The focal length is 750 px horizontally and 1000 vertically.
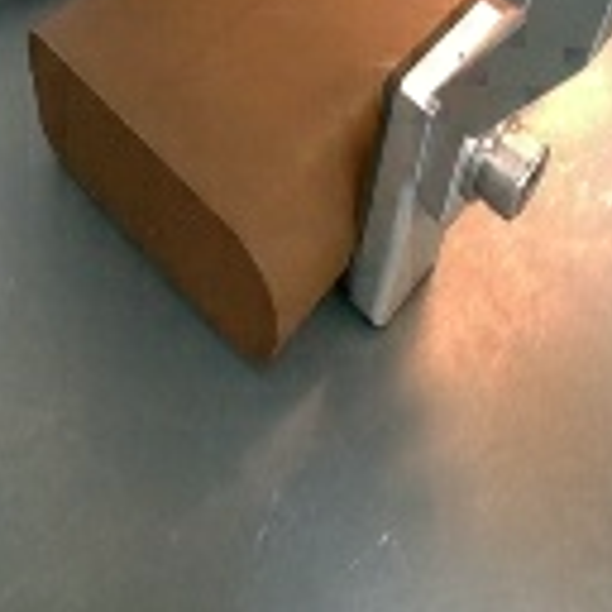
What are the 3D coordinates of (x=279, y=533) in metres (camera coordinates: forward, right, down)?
(0.118, -0.004, 0.027)

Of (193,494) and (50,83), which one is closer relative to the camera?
(193,494)

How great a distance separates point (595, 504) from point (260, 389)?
0.181 ft

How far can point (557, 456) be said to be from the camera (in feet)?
0.426

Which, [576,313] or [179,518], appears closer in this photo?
[179,518]

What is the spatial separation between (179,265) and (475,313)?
54 millimetres

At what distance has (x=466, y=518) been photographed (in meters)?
0.123

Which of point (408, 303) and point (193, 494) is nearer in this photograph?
point (193, 494)

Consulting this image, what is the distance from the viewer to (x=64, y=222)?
0.141 m

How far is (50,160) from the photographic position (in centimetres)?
14.7

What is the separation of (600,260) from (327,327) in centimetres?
5.4

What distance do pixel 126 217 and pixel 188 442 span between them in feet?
0.113

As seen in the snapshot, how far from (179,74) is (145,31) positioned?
11 mm

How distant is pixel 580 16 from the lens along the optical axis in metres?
0.098

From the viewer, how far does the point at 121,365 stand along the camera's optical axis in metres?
0.128

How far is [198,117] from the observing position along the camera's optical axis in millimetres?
131

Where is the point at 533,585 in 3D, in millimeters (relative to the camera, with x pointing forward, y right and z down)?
(119, 34, 32)

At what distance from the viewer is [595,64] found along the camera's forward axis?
0.176 metres

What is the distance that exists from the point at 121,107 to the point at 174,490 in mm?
52

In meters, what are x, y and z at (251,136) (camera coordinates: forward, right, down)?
(0.131, -0.010, -0.022)

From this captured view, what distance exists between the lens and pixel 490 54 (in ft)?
0.355
